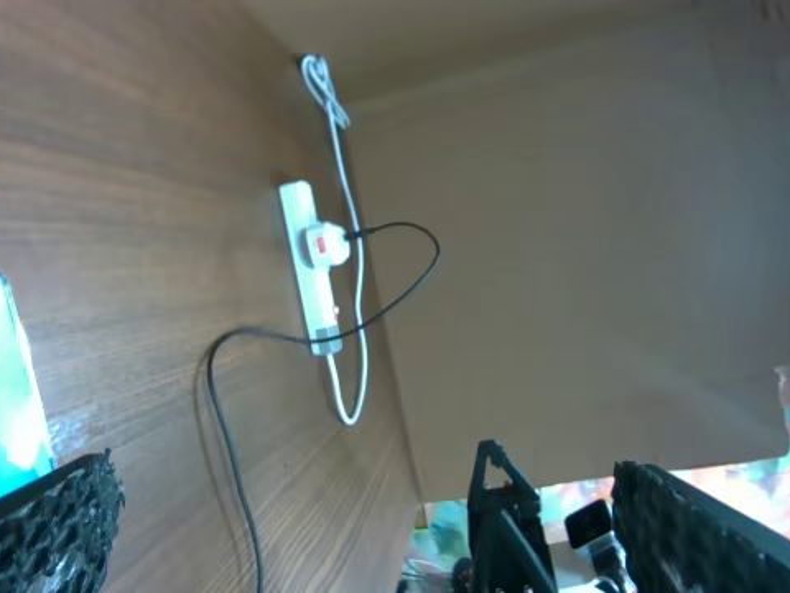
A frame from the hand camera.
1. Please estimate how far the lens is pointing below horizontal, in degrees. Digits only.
11
